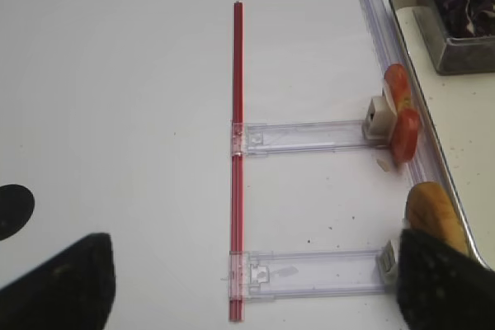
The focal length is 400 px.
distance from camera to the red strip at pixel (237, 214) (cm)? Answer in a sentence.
The depth at the red strip at pixel (237, 214) is 36 centimeters.
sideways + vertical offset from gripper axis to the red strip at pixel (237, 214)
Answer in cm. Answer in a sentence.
Move the gripper 1 centimeter to the left and 10 centimeters down.
